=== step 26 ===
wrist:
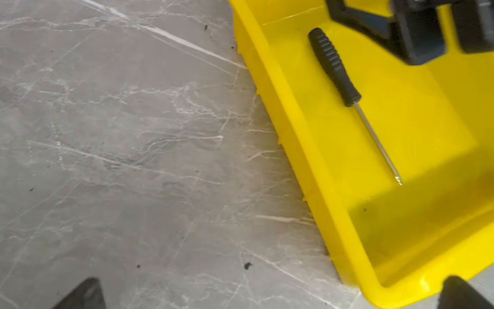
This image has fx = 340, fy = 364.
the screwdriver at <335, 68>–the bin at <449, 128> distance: 11.2 cm.
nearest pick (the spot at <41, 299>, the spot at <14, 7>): The spot at <41, 299>.
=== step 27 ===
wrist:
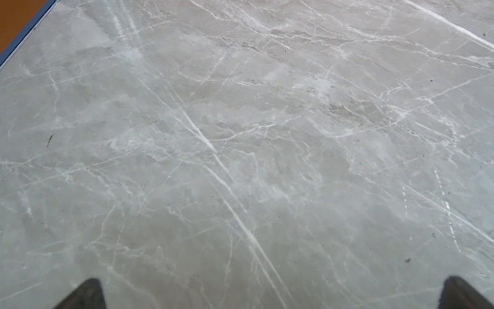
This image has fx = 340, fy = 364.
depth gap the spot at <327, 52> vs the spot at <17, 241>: 4.6 cm.
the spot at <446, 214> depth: 16.7 cm.
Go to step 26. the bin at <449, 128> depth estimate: 28.7 cm.
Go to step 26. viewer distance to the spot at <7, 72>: 30.4 cm.
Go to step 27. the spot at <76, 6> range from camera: 32.0 cm.
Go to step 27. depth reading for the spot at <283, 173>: 19.4 cm.
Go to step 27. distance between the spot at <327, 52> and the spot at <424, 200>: 11.9 cm.
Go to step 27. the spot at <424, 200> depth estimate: 17.3 cm.
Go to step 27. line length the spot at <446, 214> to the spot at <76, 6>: 33.6 cm.
